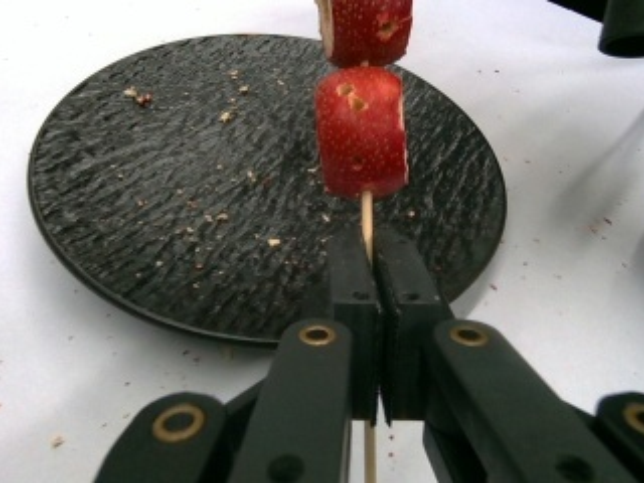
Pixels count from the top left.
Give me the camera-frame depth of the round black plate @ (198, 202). 18.7 cm
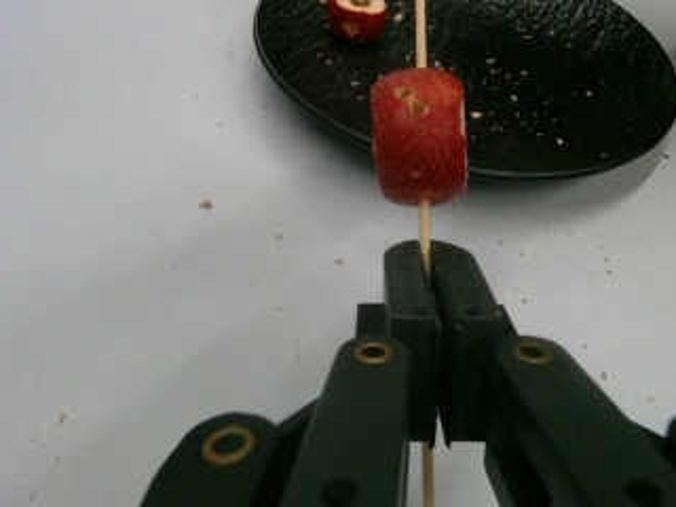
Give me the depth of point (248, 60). 23.9 cm
